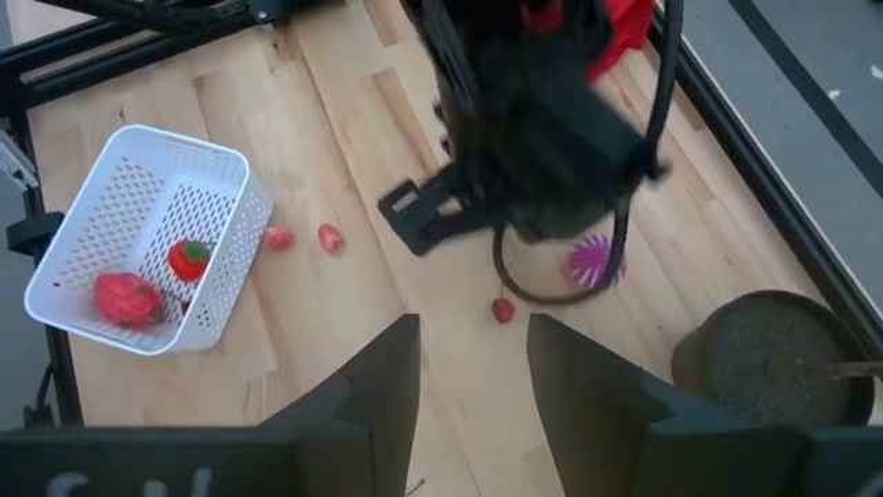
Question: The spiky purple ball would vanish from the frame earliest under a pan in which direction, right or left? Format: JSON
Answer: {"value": "left"}

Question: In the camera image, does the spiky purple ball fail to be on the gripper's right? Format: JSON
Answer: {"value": "no"}

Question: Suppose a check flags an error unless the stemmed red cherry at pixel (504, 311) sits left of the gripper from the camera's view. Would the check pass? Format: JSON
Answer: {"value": "no"}

